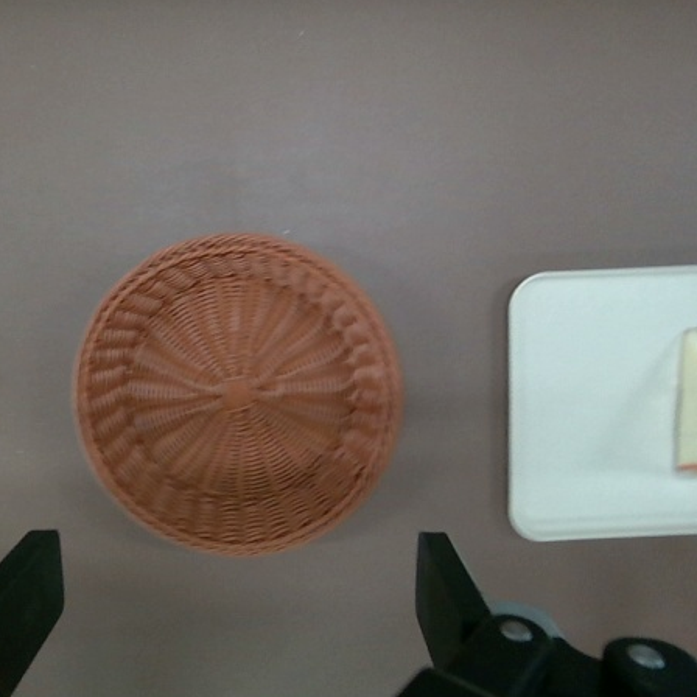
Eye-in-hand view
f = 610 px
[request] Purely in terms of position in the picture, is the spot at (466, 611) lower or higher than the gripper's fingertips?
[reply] In the picture, the spot at (466, 611) appears lower than the gripper's fingertips.
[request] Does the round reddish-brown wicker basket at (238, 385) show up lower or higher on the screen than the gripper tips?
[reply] In the photo, the round reddish-brown wicker basket at (238, 385) appears higher than the gripper tips.
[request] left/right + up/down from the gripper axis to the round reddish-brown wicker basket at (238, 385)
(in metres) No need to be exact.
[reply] To center the round reddish-brown wicker basket at (238, 385) on the tool axis, the gripper moves 0.03 m left and 0.05 m down.
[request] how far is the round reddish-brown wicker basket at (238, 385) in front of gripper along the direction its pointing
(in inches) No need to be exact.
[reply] Along the tool axis, the round reddish-brown wicker basket at (238, 385) sits beyond the tool tip by 16 in.
